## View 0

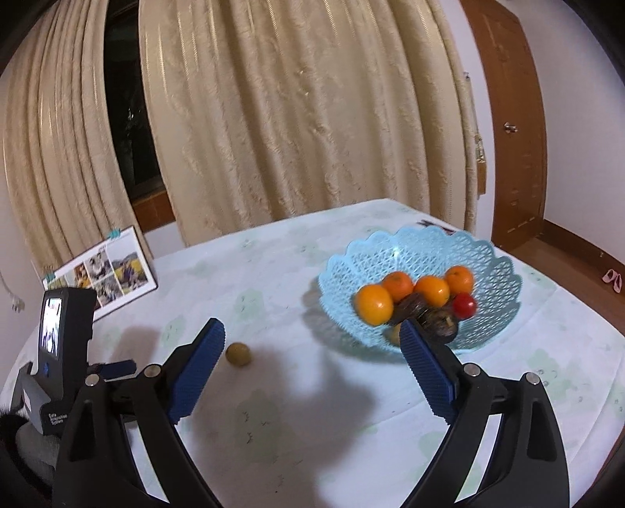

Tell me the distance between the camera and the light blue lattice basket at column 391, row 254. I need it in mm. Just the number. 310
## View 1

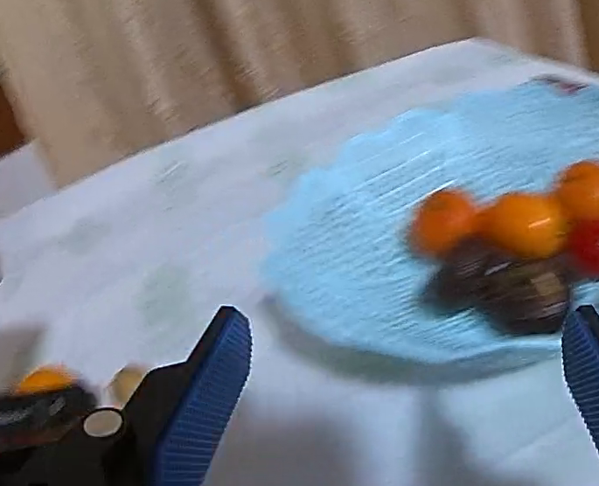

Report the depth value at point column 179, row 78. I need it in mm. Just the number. 798
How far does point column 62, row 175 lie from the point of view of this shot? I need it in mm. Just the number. 752
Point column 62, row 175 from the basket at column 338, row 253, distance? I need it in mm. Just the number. 611
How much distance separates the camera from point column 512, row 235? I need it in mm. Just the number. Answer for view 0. 1339
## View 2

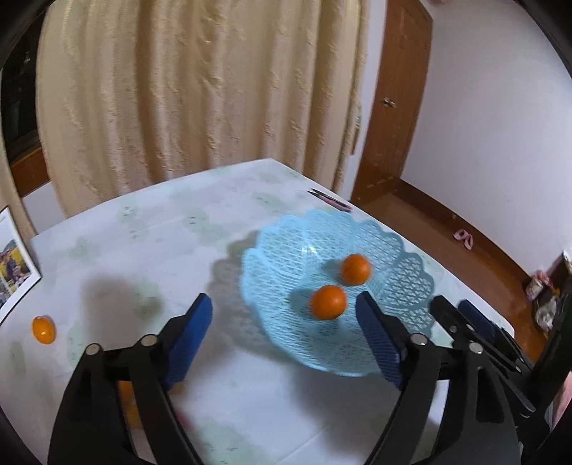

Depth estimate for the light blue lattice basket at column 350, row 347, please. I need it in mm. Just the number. 198
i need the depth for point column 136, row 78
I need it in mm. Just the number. 384
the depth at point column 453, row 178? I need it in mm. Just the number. 1682
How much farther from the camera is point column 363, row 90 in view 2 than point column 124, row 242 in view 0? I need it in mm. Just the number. 635
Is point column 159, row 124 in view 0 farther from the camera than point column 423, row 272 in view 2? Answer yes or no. Yes.
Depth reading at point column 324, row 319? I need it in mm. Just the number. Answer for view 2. 210
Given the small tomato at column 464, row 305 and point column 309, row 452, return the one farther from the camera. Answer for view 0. small tomato at column 464, row 305
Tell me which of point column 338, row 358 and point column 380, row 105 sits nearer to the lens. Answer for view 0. point column 338, row 358
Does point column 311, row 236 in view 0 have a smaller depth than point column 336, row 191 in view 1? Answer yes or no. No.
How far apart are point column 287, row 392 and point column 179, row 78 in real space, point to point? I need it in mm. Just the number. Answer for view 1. 662
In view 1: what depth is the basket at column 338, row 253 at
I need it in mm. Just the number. 284
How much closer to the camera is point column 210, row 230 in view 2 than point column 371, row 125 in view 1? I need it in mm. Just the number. 148
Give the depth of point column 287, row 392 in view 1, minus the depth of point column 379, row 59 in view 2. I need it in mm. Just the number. -698
